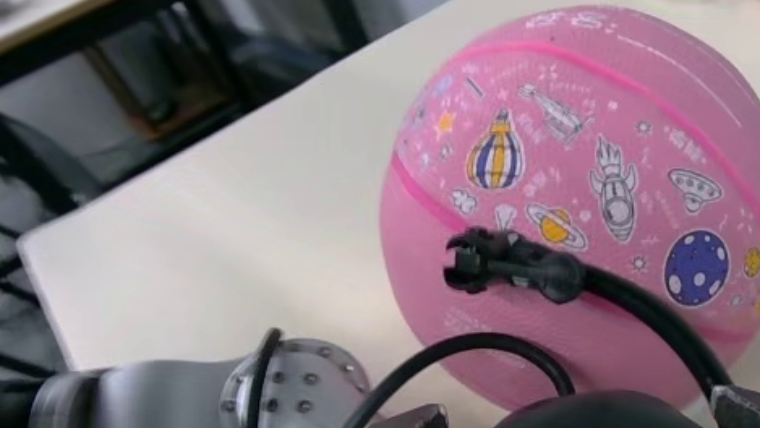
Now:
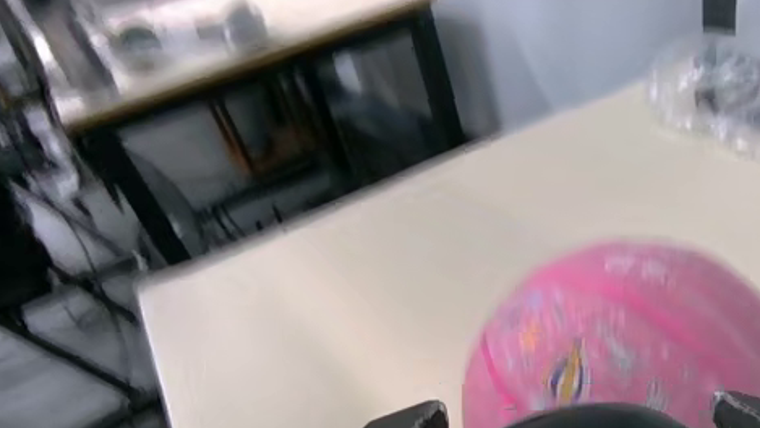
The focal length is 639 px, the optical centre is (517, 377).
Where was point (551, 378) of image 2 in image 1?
[477, 161]
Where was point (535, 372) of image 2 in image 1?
[456, 156]
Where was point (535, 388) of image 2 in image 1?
[459, 178]
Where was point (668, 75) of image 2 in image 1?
out of view
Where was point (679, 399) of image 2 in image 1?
[639, 160]
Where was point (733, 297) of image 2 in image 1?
[688, 44]
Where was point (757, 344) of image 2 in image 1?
[724, 93]
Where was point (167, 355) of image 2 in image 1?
[58, 297]
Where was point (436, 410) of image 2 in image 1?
on the gripper
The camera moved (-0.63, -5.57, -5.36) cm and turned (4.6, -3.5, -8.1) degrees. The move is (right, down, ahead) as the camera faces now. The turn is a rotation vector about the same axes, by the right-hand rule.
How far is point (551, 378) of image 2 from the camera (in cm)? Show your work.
Same point in image 1: (477, 161)
Lens distortion: small
Without the rotation = (477, 161) rotated by (-4.6, 3.5, 8.1) degrees = (543, 216)
Disparity in y = 216 - 378 = -162 px
Pixels from centre = 216 - 377 = -161 px
Depth = (focal length * move down - pixels from centre * move ahead) / disparity = (639 * (-5.57) - (-161) * (-5.36)) / (-162) = (-3559.23 - 862.96) / (-162) = -4422.19 / (-162) = 27.3 cm
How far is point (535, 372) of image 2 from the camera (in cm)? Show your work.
Same point in image 1: (456, 156)
Lens distortion: small
Without the rotation = (456, 156) rotated by (-4.6, 3.5, 8.1) degrees = (523, 209)
Disparity in y = 209 - 372 = -163 px
Pixels from centre = 209 - 377 = -168 px
Depth = (focal length * move down - pixels from centre * move ahead) / disparity = (639 * (-5.57) - (-168) * (-5.36)) / (-163) = (-3559.23 - 900.48) / (-163) = -4459.71 / (-163) = 27.4 cm
